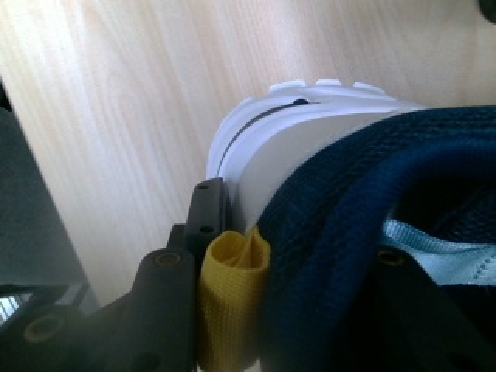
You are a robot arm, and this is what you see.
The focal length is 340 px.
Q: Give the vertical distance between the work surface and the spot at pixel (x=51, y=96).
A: 0.0 centimeters
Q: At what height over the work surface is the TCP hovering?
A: 8.9 centimeters
